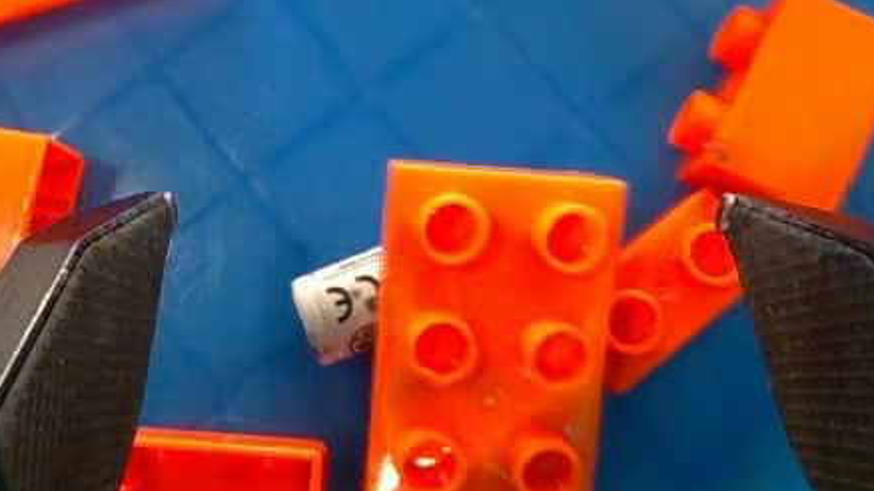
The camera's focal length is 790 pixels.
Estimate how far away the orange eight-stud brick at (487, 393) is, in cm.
9.9
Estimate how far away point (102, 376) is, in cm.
7.6
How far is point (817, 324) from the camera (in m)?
0.08
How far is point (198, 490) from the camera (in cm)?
10.9
